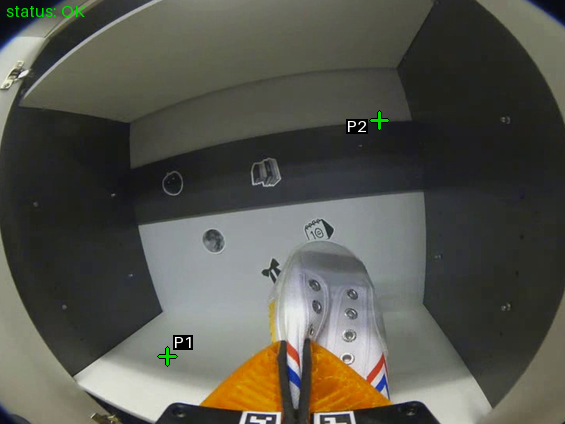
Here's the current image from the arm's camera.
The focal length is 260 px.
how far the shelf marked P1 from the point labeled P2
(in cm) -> 48.8
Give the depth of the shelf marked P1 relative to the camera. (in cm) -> 27.3
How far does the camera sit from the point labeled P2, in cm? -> 32.1
